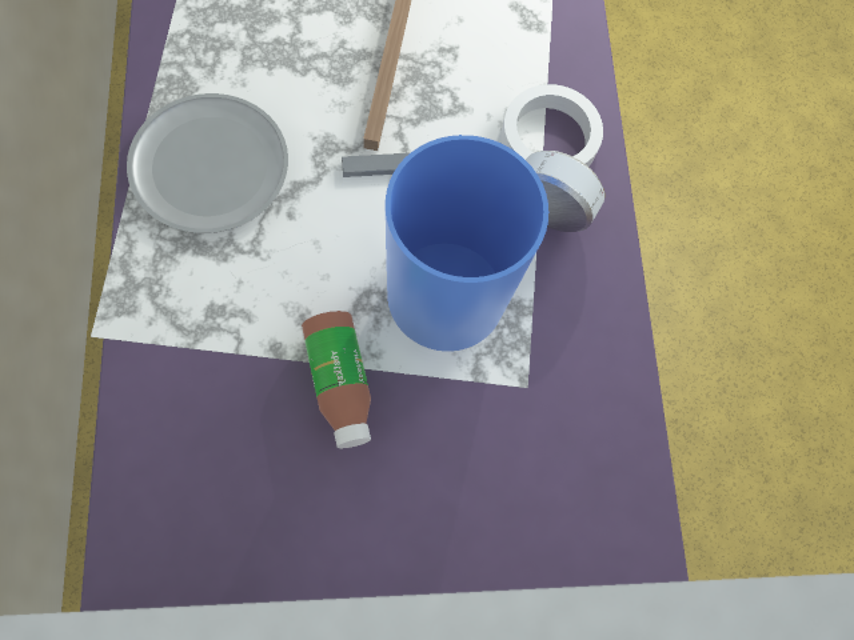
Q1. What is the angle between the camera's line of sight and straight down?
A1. 20°.

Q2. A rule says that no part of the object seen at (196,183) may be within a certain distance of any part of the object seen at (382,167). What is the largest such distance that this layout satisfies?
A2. 5.3 centimeters.

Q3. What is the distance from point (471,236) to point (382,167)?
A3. 12.1 centimeters.

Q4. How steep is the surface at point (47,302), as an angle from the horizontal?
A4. 90°.

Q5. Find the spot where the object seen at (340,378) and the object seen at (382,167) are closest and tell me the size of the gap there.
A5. 15.6 centimeters.

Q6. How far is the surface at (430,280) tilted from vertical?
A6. 1°.

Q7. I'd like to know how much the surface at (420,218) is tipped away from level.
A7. 88°.

